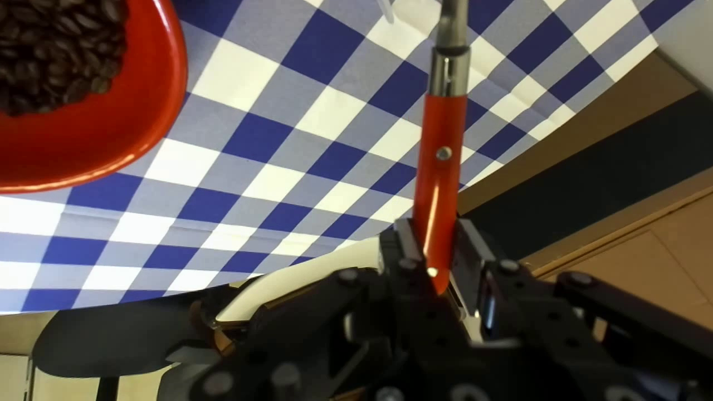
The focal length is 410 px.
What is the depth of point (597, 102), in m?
0.879
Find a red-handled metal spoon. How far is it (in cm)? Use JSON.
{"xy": [443, 133], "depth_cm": 14.5}
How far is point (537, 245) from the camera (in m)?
0.849
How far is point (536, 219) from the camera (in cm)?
86.6
